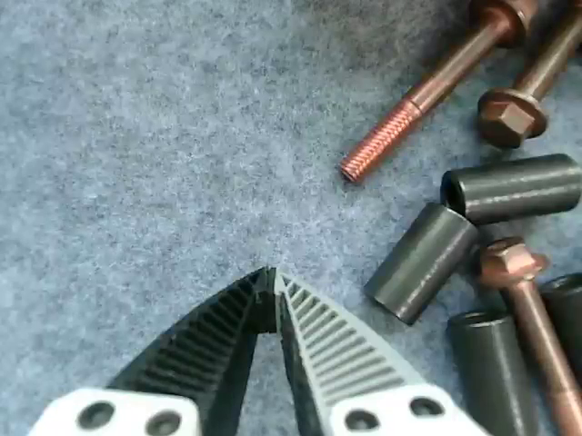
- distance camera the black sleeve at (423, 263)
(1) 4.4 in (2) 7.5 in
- 1
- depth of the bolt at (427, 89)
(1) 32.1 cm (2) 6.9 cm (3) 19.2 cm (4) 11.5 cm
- 4
